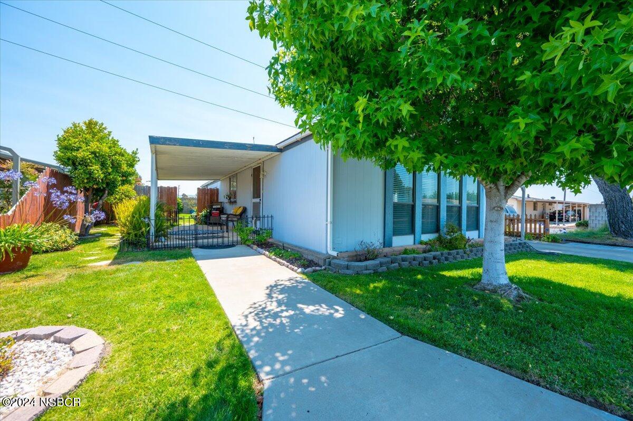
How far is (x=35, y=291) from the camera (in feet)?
12.6

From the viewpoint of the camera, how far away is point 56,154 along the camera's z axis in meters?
8.69

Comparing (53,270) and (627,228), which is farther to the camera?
(627,228)

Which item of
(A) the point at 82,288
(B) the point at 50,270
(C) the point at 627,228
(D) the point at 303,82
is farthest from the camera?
(C) the point at 627,228

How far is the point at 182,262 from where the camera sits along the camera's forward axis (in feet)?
19.3

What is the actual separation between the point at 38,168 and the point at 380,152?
1280cm

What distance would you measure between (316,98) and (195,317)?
10.3 feet

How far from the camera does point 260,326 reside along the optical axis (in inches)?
116

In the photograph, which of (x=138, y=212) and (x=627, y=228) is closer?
(x=138, y=212)

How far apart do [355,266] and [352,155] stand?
237 cm

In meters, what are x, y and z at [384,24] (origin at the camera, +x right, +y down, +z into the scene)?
(0.60, -1.66, 2.28)

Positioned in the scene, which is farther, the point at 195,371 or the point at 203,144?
the point at 203,144

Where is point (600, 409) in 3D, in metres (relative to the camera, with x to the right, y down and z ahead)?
(2.01, 1.41, 1.81)

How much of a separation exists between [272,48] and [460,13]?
2094mm

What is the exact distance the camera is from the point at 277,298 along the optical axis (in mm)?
3854

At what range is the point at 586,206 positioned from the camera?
23.2 meters

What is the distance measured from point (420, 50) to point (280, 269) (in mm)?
4443

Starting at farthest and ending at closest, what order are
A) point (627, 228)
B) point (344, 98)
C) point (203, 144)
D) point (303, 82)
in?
point (627, 228) → point (203, 144) → point (303, 82) → point (344, 98)

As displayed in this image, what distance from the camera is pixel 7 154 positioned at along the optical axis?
277 inches

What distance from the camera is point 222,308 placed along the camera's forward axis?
3.42m

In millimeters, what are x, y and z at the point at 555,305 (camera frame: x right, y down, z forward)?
(3400, 1349, 3639)

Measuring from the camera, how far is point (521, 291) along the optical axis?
4066 mm

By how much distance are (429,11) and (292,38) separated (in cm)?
160
